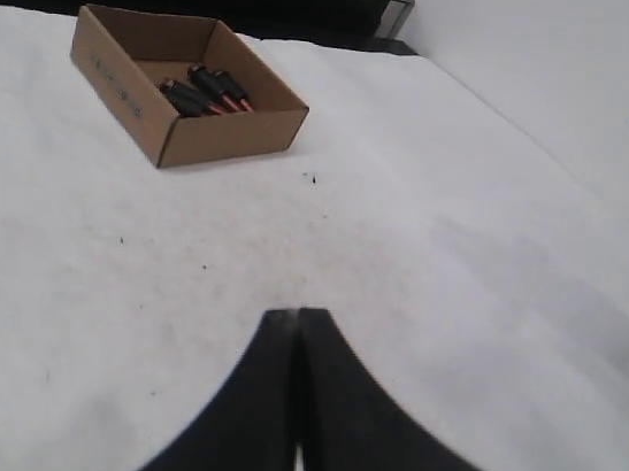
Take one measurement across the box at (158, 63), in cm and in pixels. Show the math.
Actual size ≈ 17.7 cm
Endpoints: (101, 6), (251, 155)
Size in the image = √((251 − 101)² + (155 − 6)²) = 211 px
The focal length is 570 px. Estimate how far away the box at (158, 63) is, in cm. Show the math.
Distance from the camera = focal length × actual size ÷ size in the image = 570 × 17.7 ÷ 211 = 47.8 cm
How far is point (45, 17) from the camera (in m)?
0.54
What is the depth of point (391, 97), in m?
0.79
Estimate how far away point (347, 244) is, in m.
0.48
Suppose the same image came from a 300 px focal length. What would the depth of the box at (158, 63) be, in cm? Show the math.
Distance from the camera = focal length × actual size ÷ size in the image = 300 × 17.7 ÷ 211 = 25.2 cm
